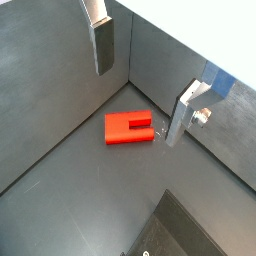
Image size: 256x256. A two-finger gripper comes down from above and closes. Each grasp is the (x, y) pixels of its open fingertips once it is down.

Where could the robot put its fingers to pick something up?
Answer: [[115, 154], [119, 110]]

